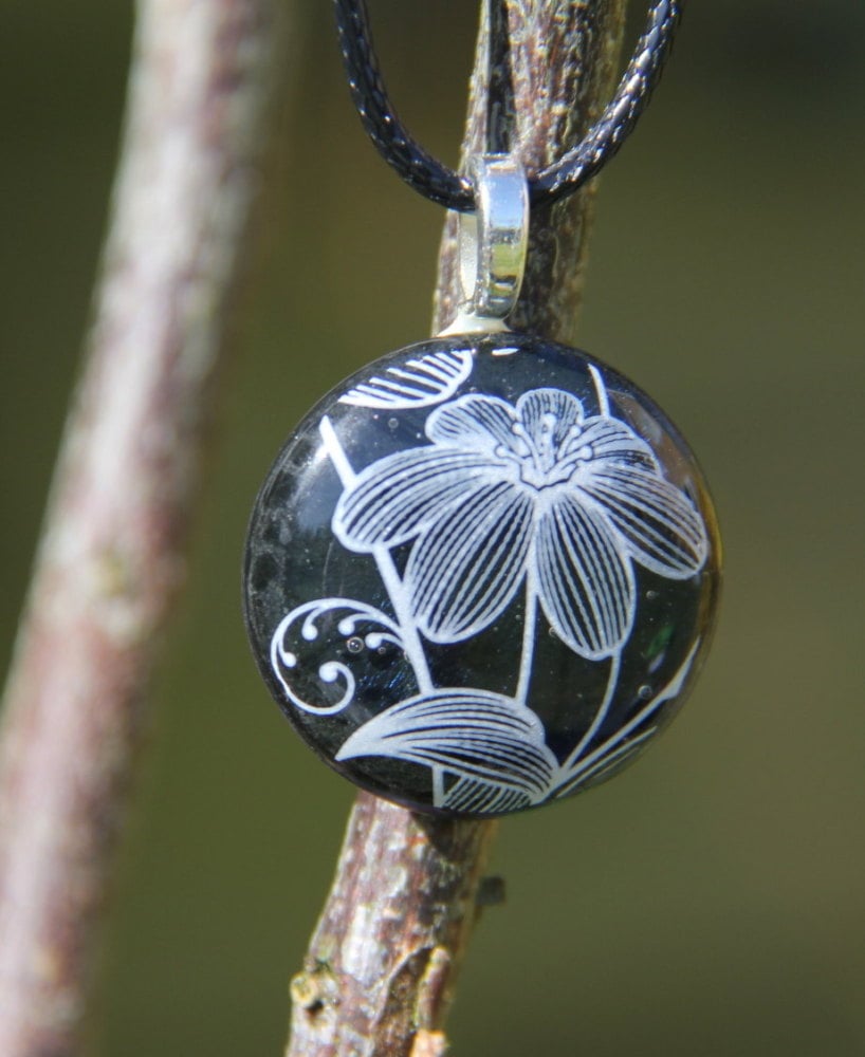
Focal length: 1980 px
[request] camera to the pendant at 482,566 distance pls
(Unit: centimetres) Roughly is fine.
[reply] 10
